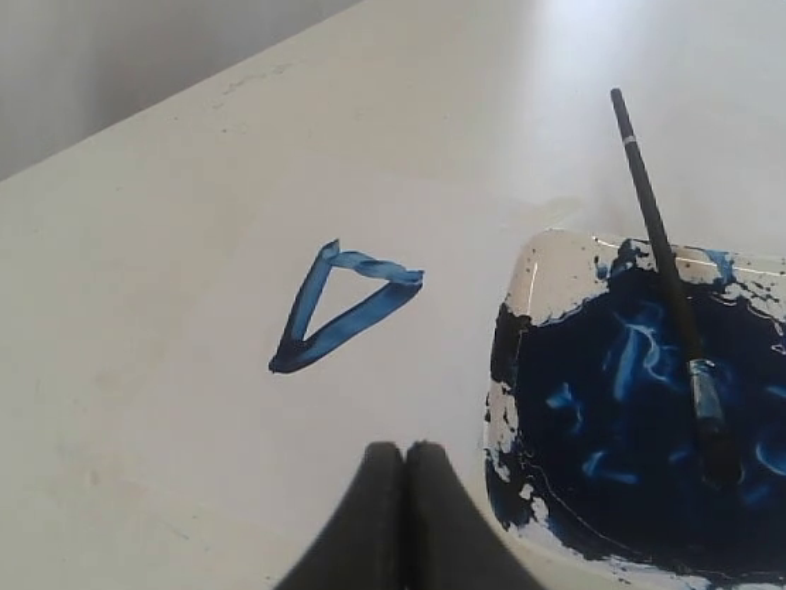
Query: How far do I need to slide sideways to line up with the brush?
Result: right 0.184 metres
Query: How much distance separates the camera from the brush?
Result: 0.397 metres
